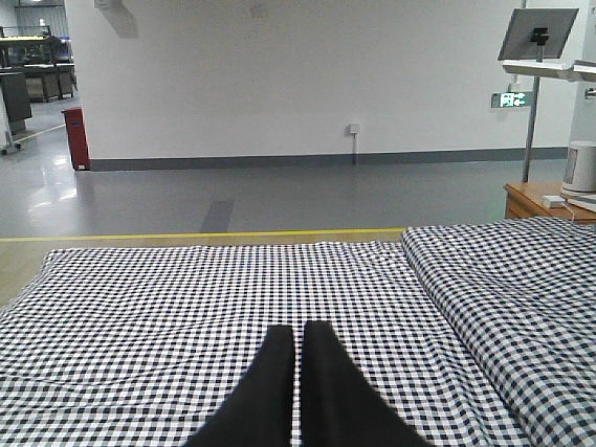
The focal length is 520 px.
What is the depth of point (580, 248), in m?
1.188
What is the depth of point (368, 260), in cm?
137.4
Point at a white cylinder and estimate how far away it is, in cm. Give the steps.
Pixel: (583, 162)
Opposite edges: (580, 191), (585, 141)
Apparent size = sqrt((585 - 580)^2 + (191 - 141)^2) = 50 px
Physical size: about 17.6 cm
Distance = focal length * physical size / apparent size = 520 * 17.6 / 50 = 183.0 cm
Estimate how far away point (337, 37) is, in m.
4.303
